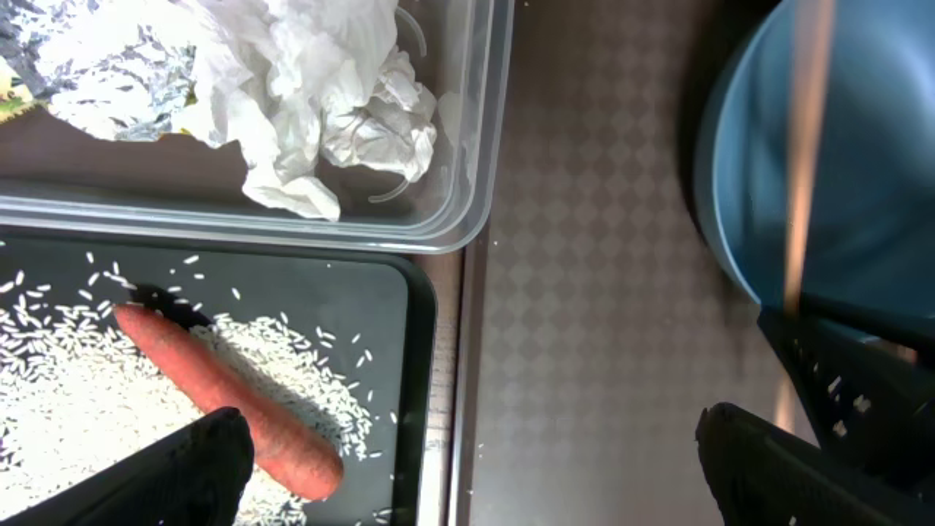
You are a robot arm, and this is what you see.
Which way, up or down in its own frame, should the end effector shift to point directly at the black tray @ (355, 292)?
Move the gripper down.
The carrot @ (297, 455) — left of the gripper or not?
yes
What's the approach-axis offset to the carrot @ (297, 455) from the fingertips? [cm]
The carrot @ (297, 455) is 9.1 cm ahead.
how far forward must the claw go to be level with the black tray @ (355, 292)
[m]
Looks like 0.145 m.
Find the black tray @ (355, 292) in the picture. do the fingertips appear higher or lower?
The fingertips are lower in the picture.
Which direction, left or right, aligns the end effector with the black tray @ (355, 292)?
Left, judging by the image.
